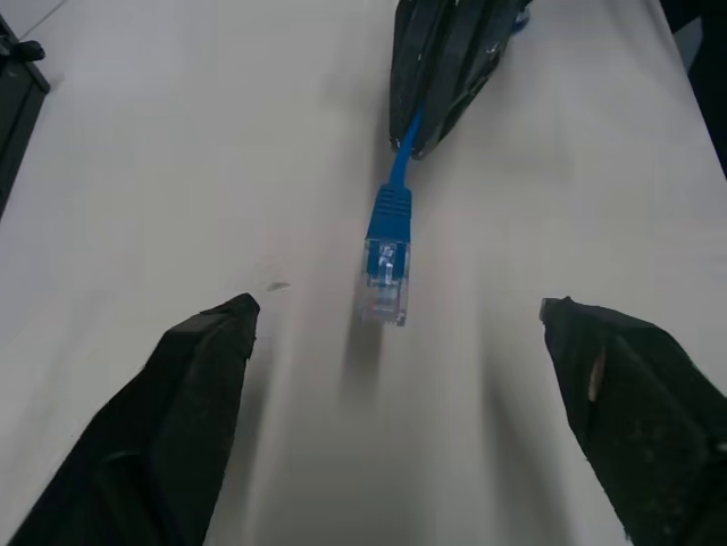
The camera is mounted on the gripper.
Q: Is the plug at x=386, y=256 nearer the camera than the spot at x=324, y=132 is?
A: yep
